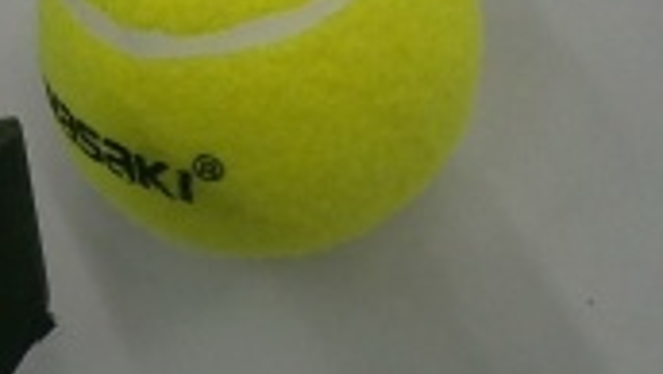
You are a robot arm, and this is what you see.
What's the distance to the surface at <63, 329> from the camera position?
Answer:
Maybe 0.151 m.
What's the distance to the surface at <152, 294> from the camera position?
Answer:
Maybe 0.153 m.
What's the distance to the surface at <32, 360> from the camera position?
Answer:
Maybe 0.150 m.
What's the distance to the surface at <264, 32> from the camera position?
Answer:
Maybe 0.101 m.
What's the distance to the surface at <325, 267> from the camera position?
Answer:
Maybe 0.154 m.
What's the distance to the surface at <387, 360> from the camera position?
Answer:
Maybe 0.148 m.
